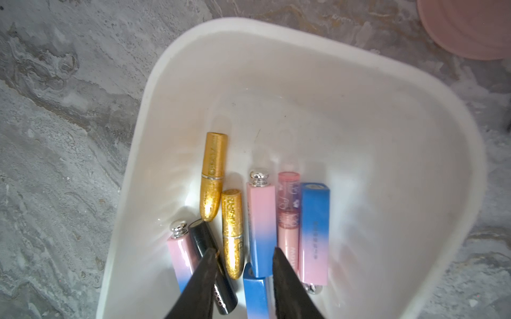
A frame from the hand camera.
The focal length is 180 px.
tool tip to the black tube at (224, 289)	8 cm
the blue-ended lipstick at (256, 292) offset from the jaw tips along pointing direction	2 cm
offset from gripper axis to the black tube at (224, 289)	2 cm left / 7 cm down
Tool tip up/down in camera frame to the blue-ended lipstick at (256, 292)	Down
